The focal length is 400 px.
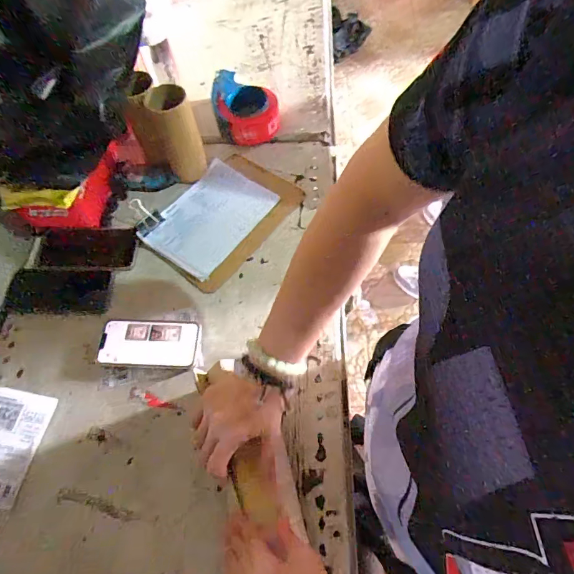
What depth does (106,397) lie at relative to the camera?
0.577m

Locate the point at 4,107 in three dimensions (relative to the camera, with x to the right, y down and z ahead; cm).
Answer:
(-43.8, -27.9, 62.7)

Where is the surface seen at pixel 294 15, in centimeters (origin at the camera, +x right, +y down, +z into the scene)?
(1.8, -67.9, 101.3)

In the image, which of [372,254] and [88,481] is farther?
[88,481]

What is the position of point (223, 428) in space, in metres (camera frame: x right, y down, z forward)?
(-0.068, 0.152, 0.432)

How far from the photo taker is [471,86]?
23.2 cm

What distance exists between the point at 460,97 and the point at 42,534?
0.639m

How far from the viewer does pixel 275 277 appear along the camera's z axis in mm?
659

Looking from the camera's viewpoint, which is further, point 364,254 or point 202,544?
point 202,544

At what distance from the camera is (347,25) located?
2218mm

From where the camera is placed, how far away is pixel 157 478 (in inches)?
20.62

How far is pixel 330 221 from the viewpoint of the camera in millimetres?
394

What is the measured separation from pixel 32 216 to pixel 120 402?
13.99 inches

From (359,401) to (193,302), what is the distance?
848 mm

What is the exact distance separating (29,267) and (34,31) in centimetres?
37.1

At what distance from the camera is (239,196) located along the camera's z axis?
735 mm

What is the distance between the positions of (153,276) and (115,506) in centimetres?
33.2

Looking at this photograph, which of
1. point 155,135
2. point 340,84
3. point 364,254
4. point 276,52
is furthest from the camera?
point 340,84

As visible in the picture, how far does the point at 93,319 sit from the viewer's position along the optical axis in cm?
63.1

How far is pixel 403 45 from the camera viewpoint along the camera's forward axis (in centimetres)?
243.7

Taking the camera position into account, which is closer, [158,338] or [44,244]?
[158,338]

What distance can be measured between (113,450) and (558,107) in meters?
0.589

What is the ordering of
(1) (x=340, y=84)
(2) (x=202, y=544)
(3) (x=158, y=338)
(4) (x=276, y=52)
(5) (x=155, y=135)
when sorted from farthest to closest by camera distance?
(1) (x=340, y=84) → (4) (x=276, y=52) → (5) (x=155, y=135) → (3) (x=158, y=338) → (2) (x=202, y=544)
